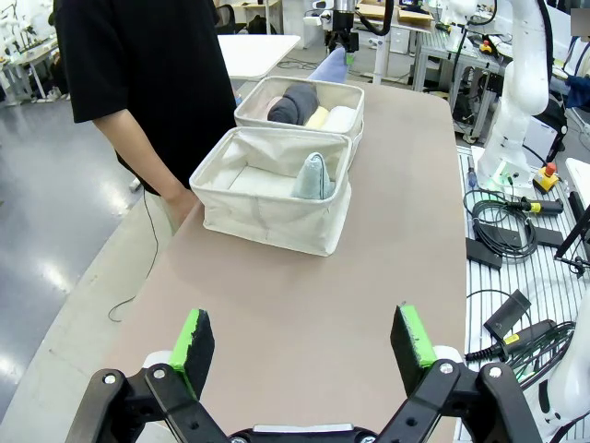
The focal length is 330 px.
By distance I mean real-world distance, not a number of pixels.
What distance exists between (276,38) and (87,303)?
1736 mm

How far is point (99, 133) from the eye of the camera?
2.725m

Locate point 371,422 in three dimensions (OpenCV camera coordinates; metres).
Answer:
(0.115, 0.289, 0.424)

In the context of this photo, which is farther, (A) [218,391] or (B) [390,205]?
(B) [390,205]

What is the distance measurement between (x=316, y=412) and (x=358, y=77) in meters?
3.461

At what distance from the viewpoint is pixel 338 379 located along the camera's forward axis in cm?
47.4

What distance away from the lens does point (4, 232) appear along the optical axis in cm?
191.9

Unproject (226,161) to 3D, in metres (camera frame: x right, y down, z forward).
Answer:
(-0.154, -0.147, 0.742)

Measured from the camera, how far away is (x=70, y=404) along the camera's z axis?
1154mm

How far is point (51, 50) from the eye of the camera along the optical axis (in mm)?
2931

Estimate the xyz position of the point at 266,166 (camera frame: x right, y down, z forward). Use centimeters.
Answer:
(-6.3, -13.8, 77.4)

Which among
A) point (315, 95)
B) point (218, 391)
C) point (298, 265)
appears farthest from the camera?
point (315, 95)

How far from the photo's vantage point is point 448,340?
0.505 metres

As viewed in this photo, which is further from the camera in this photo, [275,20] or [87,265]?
[275,20]

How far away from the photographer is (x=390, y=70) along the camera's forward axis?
3.339 m

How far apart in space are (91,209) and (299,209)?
203.9cm

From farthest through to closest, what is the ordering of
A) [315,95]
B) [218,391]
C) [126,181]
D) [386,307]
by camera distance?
[126,181], [315,95], [386,307], [218,391]

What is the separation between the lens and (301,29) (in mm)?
3651

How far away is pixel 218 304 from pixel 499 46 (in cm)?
251.7

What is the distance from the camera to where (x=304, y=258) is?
2.061ft

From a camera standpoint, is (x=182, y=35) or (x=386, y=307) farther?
(x=182, y=35)

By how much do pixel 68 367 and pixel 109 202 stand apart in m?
1.175

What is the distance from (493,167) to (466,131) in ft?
5.437
